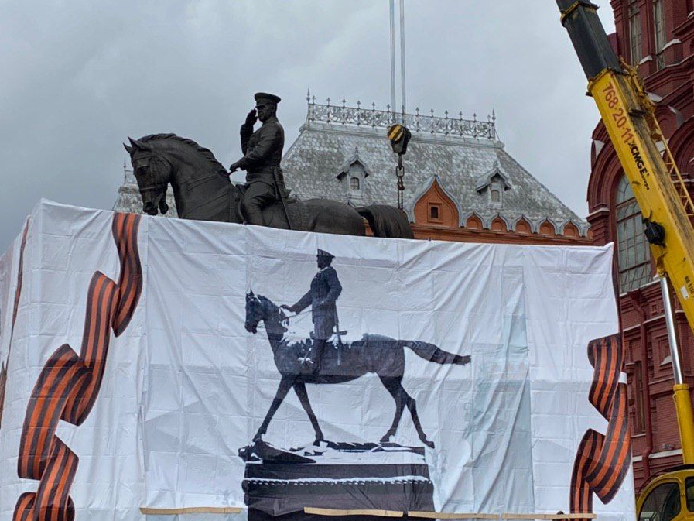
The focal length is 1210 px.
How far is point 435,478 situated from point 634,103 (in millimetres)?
8881

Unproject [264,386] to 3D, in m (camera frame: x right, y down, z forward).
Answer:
(-0.98, 1.51, 14.48)

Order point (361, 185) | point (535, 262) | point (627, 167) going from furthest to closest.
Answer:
point (361, 185) > point (627, 167) > point (535, 262)

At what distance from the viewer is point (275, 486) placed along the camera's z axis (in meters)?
14.2

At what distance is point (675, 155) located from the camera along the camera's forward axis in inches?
1320

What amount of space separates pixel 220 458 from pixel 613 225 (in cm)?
2356

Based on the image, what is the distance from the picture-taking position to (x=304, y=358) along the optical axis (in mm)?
14734

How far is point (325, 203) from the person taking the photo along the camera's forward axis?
1699cm

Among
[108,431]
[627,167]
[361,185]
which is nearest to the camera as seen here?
[108,431]

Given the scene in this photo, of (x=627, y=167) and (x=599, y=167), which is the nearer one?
(x=627, y=167)

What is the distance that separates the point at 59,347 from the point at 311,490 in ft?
11.1

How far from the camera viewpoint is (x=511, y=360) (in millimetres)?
15614

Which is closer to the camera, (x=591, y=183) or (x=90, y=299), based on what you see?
(x=90, y=299)

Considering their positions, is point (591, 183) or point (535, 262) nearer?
point (535, 262)

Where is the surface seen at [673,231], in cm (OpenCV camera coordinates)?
(525, -46, 1967)

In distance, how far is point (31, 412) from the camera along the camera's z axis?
13.3m

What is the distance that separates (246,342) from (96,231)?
2225 mm

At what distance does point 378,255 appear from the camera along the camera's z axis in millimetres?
15415

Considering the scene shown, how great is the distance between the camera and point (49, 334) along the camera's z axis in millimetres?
13620

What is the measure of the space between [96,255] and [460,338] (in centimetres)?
471

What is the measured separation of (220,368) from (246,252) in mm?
1493

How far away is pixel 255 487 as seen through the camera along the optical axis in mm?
14135

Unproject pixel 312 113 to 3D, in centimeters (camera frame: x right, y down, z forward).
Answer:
(-152, -657, 5411)
